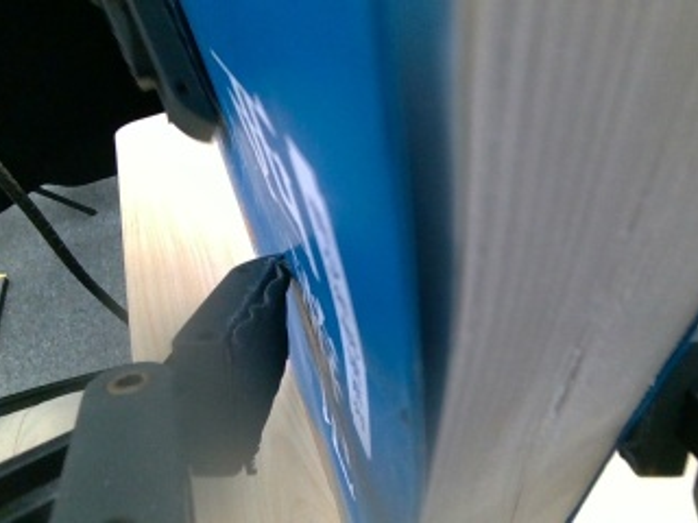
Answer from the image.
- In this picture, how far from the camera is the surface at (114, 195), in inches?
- 67.2 in
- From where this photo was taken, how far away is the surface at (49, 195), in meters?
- 1.552 m
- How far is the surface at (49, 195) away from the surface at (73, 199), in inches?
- 6.2 in
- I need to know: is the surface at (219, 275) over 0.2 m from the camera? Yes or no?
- yes
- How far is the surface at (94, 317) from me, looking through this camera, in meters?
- 1.319 m
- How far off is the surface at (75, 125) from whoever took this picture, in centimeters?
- 127.1 cm
